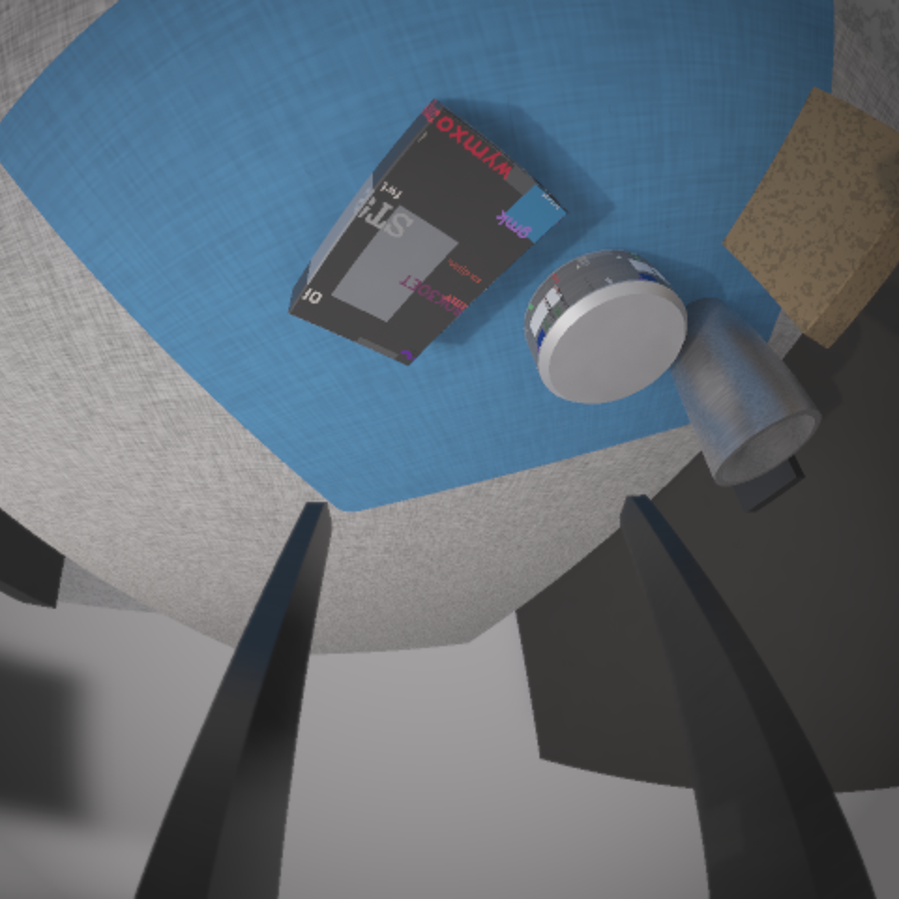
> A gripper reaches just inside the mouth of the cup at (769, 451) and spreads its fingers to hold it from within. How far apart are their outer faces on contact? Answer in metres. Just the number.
0.064
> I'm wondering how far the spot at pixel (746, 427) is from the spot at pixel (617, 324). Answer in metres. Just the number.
0.082
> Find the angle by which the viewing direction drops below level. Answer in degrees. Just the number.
33
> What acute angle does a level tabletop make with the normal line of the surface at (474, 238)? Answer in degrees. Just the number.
90
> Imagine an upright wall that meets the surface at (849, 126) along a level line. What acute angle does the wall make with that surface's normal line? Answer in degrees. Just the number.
90
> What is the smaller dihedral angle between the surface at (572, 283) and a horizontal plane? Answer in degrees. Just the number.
90
